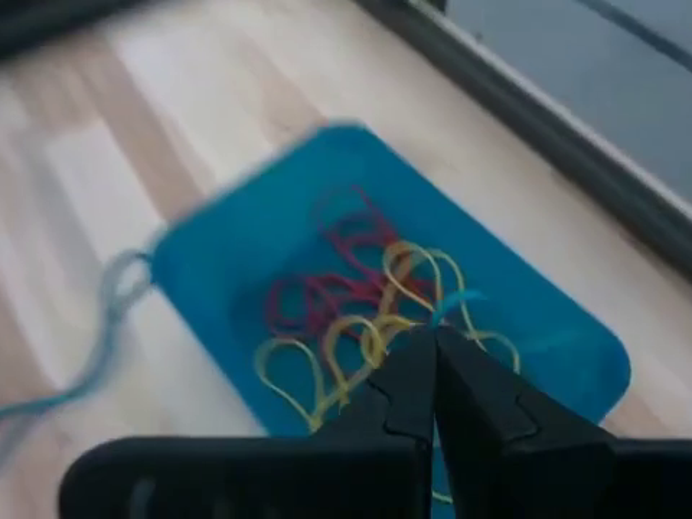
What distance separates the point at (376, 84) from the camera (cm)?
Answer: 35.2cm
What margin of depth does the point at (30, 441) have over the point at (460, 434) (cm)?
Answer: 17.4cm
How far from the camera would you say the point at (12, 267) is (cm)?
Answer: 30.5cm
